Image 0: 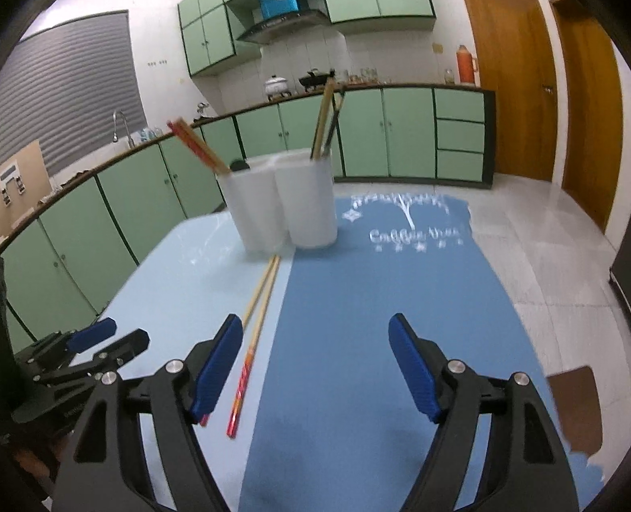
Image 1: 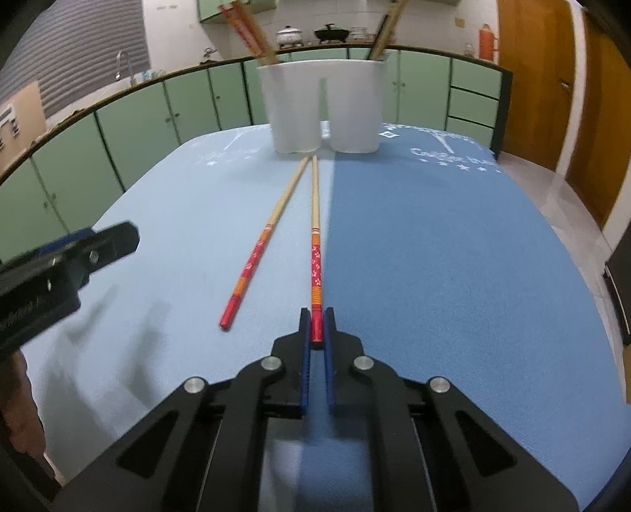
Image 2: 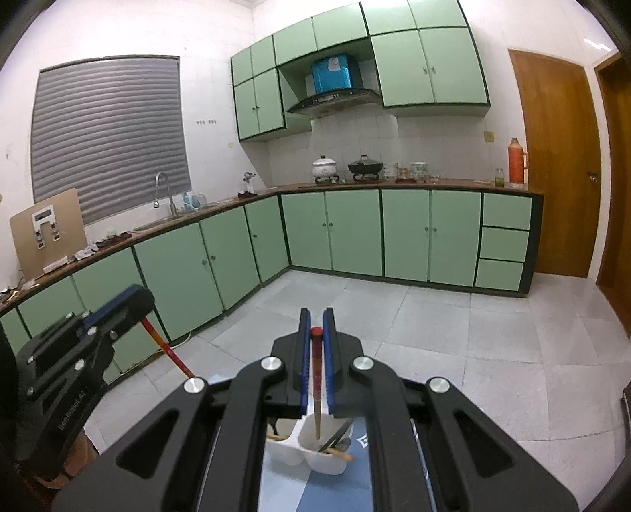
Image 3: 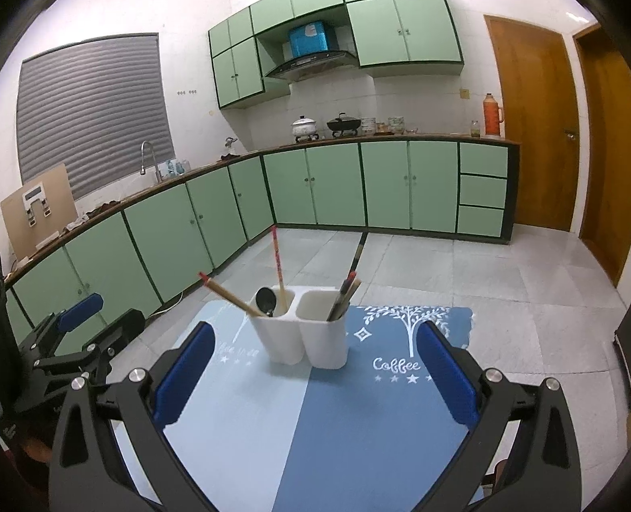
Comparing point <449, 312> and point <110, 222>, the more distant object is point <110, 222>.
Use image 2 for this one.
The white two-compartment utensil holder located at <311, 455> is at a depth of 25 cm.
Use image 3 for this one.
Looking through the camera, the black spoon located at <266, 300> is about 40 cm away.
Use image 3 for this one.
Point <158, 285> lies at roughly 138 cm from the camera.
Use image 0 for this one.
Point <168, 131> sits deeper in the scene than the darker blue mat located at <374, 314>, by 156 cm.
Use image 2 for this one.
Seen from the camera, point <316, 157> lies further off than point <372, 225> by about 61 cm.
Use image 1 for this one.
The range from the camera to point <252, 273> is 16 cm.
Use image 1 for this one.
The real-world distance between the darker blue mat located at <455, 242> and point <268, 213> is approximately 16 cm.
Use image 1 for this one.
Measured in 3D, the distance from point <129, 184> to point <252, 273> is 149 cm.
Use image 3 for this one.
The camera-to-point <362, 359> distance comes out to 39 cm.
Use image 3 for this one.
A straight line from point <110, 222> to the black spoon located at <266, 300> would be 131 cm long.
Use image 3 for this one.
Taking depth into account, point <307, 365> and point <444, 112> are 223 cm apart.
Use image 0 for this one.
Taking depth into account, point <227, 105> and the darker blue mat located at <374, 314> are 302 cm apart.
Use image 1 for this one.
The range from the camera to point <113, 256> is 10 cm.
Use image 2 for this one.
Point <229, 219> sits 174 cm from the camera.
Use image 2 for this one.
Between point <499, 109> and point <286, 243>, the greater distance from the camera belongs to point <286, 243>.
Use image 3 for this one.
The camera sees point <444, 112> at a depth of 166 cm.
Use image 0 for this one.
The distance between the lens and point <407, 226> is 35 cm.
